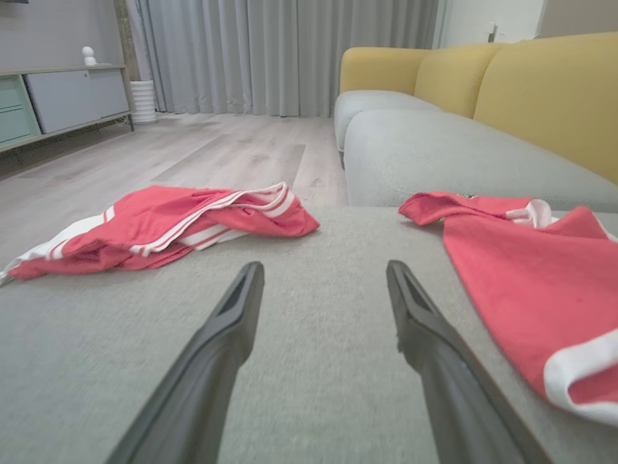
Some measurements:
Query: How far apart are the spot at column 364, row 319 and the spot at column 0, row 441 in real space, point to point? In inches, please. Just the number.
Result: 8.9
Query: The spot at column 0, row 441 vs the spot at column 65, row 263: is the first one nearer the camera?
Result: yes
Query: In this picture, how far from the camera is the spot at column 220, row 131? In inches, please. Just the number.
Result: 108.6
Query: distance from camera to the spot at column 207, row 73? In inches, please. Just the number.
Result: 138.7
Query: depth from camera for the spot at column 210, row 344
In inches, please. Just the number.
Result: 3.0
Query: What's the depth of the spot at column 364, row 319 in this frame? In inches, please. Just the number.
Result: 9.1
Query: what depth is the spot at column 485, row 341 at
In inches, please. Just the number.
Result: 8.2
